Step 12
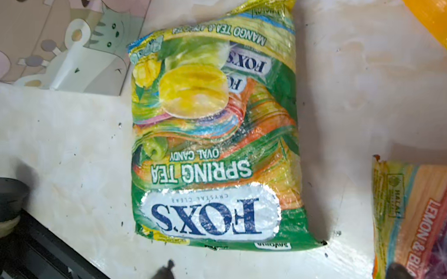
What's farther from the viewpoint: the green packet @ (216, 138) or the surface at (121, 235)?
surface at (121, 235)
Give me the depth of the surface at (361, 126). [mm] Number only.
165
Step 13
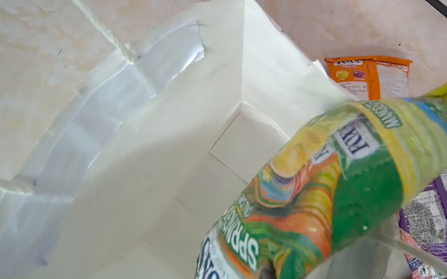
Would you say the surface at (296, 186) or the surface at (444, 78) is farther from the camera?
surface at (444, 78)
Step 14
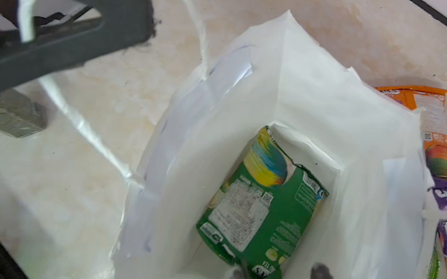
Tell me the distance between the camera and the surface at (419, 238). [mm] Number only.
155
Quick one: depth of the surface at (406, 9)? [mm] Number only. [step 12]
147
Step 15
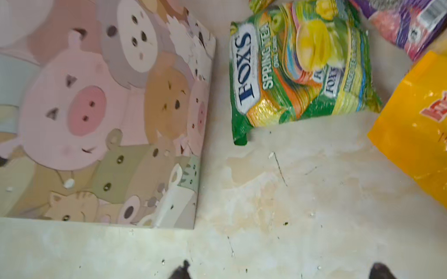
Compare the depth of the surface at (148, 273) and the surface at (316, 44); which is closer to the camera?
surface at (316, 44)
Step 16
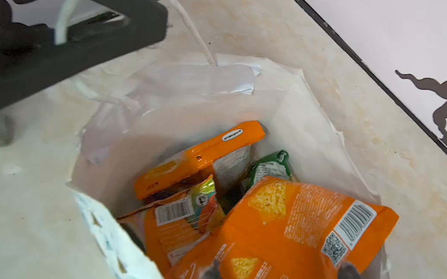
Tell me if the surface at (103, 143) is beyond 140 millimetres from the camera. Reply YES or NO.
YES
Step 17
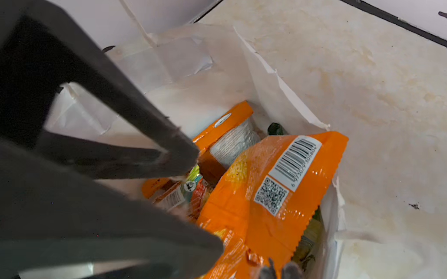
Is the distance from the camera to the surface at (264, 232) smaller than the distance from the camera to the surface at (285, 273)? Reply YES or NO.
NO
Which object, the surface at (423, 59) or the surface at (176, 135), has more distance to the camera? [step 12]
surface at (176, 135)
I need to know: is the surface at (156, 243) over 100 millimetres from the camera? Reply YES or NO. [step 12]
YES
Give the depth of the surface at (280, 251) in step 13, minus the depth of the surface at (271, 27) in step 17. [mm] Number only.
-496
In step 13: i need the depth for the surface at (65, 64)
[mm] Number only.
448
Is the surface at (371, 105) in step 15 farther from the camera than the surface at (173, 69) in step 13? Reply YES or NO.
YES
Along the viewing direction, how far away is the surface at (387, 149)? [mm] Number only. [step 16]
532
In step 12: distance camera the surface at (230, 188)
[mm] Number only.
177
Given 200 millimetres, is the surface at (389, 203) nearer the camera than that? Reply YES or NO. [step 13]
YES
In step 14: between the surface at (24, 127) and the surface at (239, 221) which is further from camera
surface at (24, 127)
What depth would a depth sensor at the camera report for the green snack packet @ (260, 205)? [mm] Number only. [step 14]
372
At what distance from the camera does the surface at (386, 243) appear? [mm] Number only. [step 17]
360
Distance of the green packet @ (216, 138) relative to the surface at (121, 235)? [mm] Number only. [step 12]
143
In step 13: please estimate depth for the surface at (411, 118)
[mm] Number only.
93
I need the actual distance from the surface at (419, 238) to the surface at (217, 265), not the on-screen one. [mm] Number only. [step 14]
273
